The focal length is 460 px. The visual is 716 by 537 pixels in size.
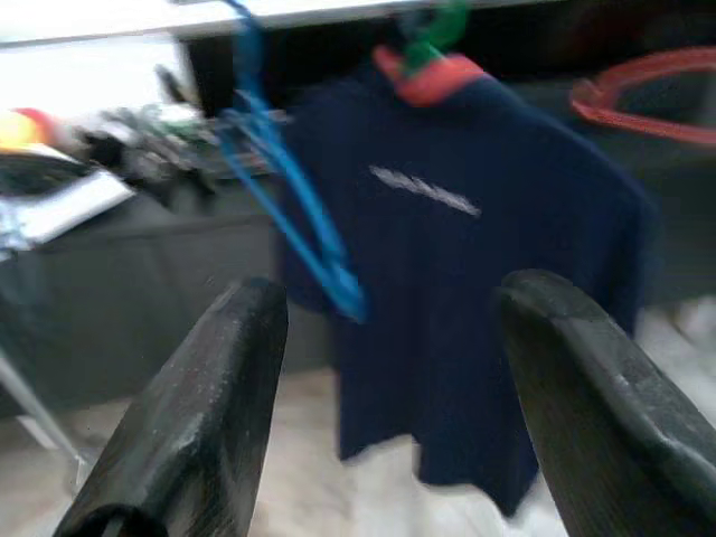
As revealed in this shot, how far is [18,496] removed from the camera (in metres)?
0.864

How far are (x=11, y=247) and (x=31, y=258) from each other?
0.107ft

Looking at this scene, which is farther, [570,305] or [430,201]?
[430,201]

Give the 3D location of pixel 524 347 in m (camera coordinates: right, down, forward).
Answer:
(0.031, 0.016, 0.088)

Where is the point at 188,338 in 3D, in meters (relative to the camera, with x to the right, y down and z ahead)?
(-0.028, 0.012, 0.073)

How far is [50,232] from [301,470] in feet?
2.005

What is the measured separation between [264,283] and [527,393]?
2.22 inches

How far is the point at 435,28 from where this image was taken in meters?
0.349

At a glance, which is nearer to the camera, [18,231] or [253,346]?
[253,346]

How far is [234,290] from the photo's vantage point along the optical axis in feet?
0.290

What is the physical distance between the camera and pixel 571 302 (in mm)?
78

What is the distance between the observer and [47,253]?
0.643 metres

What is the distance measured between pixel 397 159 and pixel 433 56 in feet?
0.330

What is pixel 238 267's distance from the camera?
0.679 m

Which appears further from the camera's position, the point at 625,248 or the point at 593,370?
the point at 625,248

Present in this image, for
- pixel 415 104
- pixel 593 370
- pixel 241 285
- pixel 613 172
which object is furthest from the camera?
pixel 415 104

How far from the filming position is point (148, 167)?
0.730 metres

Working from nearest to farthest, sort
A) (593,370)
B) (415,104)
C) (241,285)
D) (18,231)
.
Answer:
(593,370) < (241,285) < (415,104) < (18,231)

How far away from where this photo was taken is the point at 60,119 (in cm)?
87.1

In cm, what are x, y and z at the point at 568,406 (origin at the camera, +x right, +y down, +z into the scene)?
(3.2, 2.2, 7.1)

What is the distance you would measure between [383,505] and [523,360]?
862 millimetres

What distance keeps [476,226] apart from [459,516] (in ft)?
2.122

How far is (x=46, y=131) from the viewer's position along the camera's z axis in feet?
2.709
